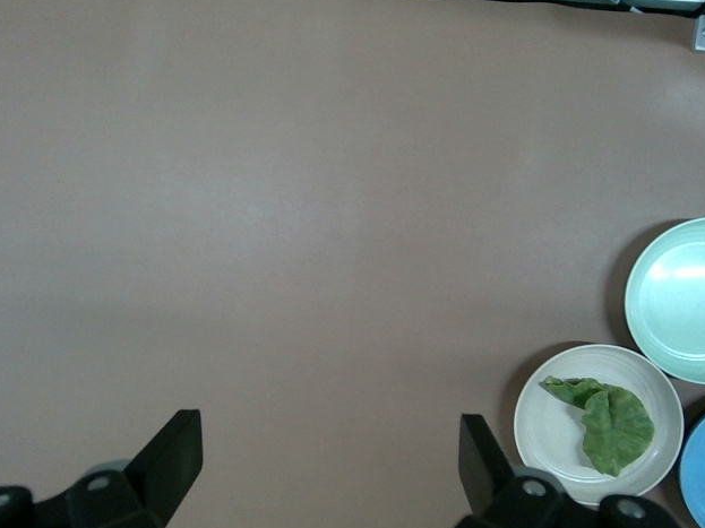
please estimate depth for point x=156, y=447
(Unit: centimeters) 12.5cm.
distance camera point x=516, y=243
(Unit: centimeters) 54.6cm.
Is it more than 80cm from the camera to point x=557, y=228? No.
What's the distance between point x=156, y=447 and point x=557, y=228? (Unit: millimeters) 529mm.
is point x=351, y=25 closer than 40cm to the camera No.
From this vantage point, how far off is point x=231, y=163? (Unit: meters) 0.576m.
